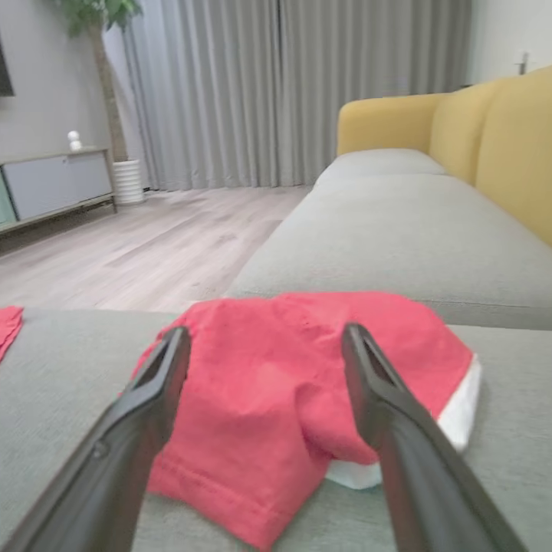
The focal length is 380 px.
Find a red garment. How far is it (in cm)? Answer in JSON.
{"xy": [264, 424], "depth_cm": 19.8}
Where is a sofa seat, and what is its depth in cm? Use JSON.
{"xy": [404, 234], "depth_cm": 66.7}
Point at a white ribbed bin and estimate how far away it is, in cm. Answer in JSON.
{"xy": [128, 196], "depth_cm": 319.6}
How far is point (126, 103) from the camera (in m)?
3.524
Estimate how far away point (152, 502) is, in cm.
20.6
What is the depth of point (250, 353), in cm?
25.9
